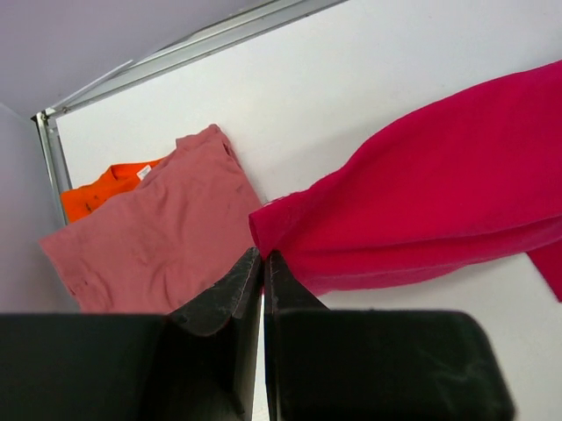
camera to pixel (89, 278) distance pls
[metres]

Looks like 0.470 m.

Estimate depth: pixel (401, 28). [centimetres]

Looks like 57.1 cm.

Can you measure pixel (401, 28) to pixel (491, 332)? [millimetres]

They're about 493 mm apart.

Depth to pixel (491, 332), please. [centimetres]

Around 45.2 cm.

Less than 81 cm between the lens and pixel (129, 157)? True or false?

True.

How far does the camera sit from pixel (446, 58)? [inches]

The depth is 21.7 in.

